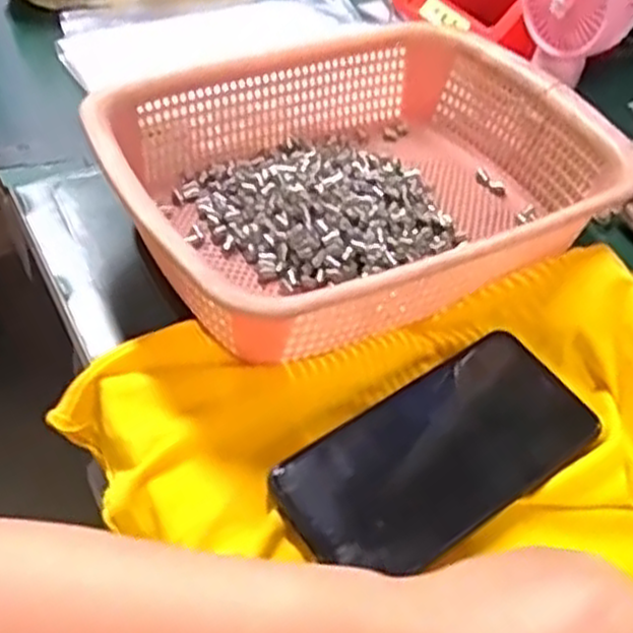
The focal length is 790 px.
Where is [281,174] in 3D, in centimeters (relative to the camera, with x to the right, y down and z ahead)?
(-2.2, -9.0, 50.6)

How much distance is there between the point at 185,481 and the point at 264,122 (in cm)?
27.3

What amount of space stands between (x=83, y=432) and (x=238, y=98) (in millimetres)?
244

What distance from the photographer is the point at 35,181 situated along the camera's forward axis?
531 mm

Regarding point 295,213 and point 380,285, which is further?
point 295,213

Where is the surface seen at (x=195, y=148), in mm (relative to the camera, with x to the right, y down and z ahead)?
(-81, -111, 528)

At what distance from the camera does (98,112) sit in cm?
45.4

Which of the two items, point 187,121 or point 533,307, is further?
point 187,121

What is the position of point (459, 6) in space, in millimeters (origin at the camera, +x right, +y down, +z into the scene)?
(124, -270, 709)

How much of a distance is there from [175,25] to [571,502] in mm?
510

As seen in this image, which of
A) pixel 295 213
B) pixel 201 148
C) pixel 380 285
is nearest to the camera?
pixel 380 285

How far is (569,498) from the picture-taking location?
0.388 meters

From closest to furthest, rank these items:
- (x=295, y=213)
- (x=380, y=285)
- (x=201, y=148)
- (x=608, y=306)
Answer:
(x=380, y=285) < (x=608, y=306) < (x=295, y=213) < (x=201, y=148)

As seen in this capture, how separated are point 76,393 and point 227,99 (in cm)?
22.4

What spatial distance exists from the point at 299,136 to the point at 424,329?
0.190m

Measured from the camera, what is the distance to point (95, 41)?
635mm

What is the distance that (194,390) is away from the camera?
0.402 metres

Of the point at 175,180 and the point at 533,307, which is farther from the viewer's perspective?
the point at 175,180

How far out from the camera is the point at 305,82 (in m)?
0.545

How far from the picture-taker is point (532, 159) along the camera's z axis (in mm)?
539

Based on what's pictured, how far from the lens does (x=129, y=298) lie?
484 mm

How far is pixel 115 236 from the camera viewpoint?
49.5 cm

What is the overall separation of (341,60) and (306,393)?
261 millimetres
